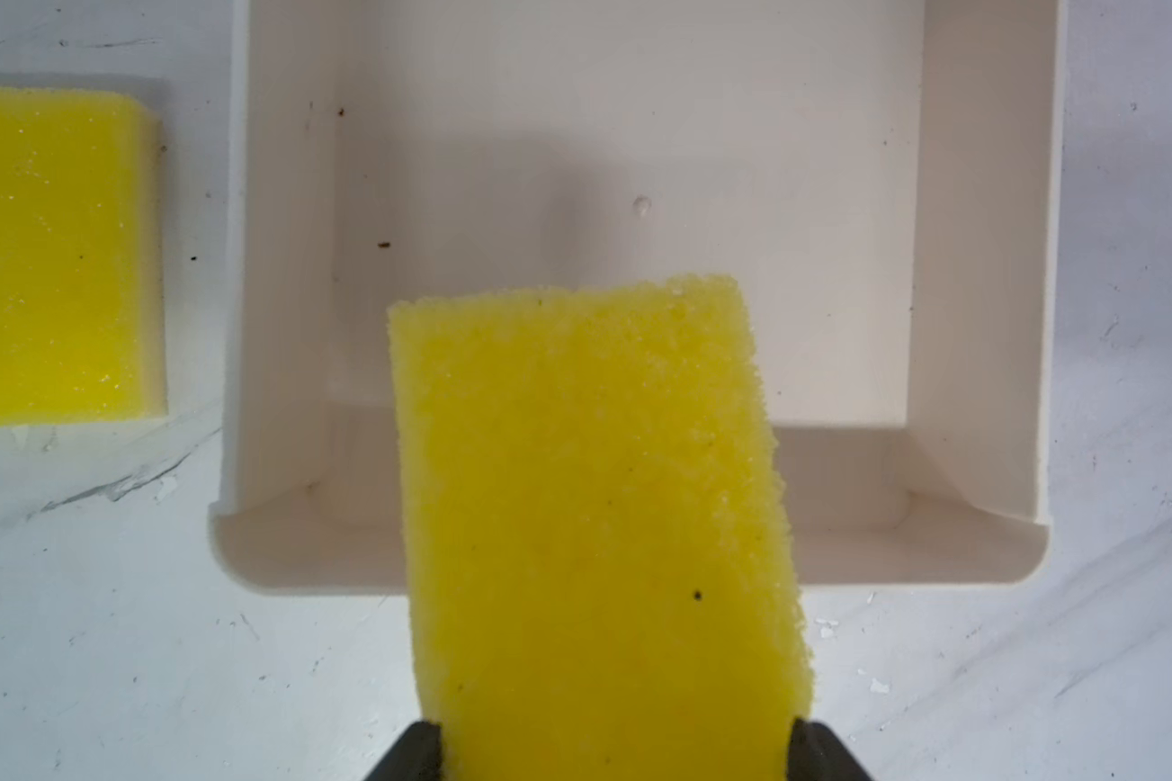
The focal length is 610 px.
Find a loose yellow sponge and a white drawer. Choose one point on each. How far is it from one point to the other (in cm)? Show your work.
Loose yellow sponge: at (40, 256), depth ≈ 21.9 cm
White drawer: at (989, 256), depth ≈ 17.4 cm
Gap in the image plane ≈ 31.6 cm
Depth gap = 21.9 - 17.4 = 4.5 cm
Total distance = sqrt(gap in the image plane^2 + depth gap^2) = sqrt(31.6^2 + 4.5^2) = 31.9 cm
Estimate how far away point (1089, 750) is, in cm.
30.1
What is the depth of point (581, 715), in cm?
9.4
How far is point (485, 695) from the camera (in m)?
0.093
